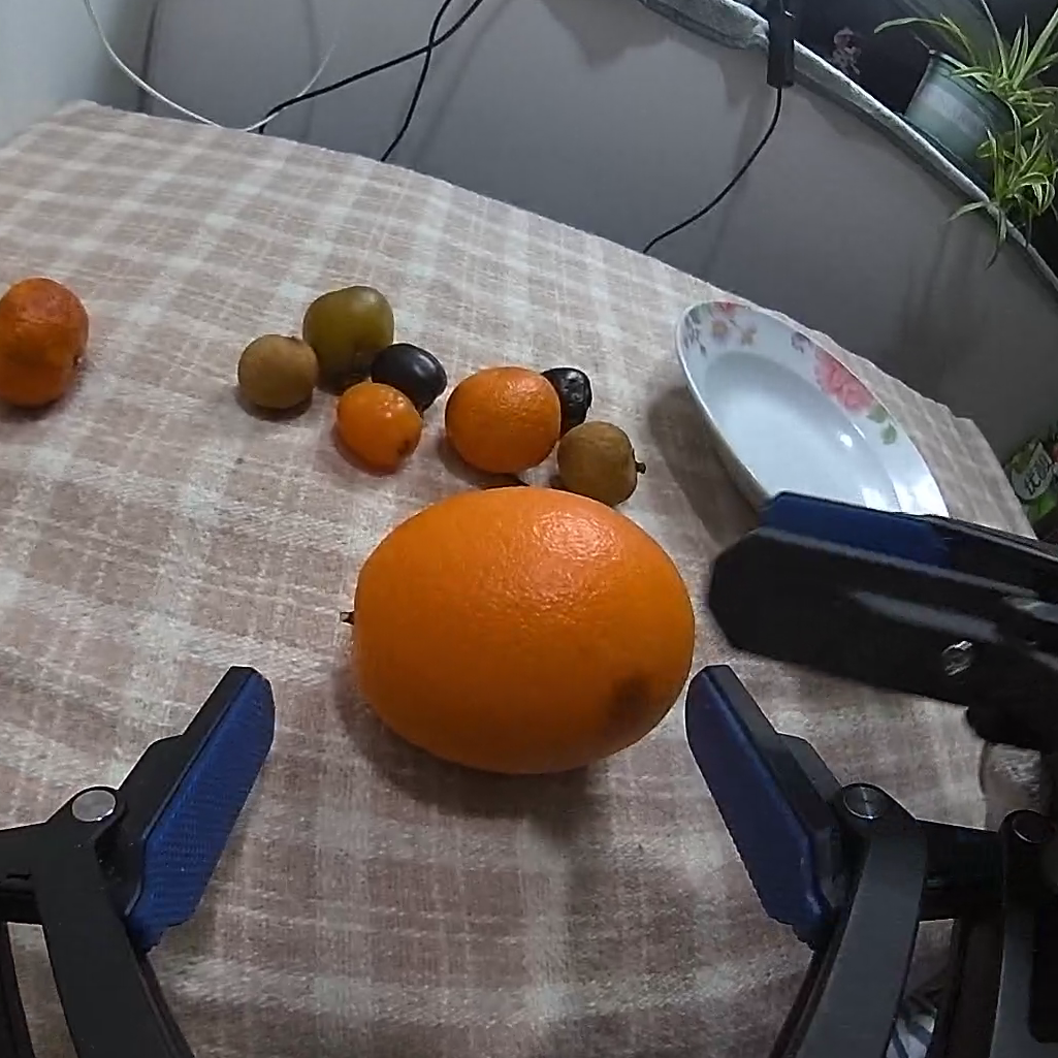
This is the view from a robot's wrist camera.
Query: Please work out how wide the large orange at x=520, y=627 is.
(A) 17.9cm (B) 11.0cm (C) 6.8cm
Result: (C) 6.8cm
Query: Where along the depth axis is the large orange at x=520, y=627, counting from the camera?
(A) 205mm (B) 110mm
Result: (B) 110mm
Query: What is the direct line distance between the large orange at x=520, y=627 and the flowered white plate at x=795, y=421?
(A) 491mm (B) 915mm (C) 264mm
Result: (C) 264mm
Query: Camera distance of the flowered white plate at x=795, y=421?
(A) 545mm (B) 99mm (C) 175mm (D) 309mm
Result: (D) 309mm
